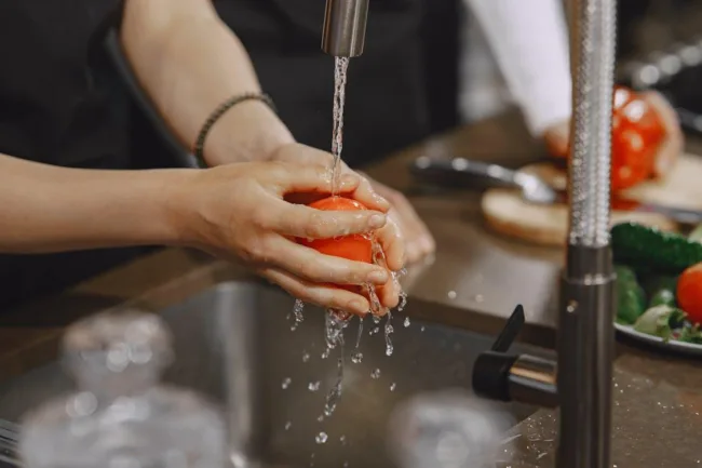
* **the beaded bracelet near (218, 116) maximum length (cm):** 6.3
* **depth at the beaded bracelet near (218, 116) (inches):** 44.8
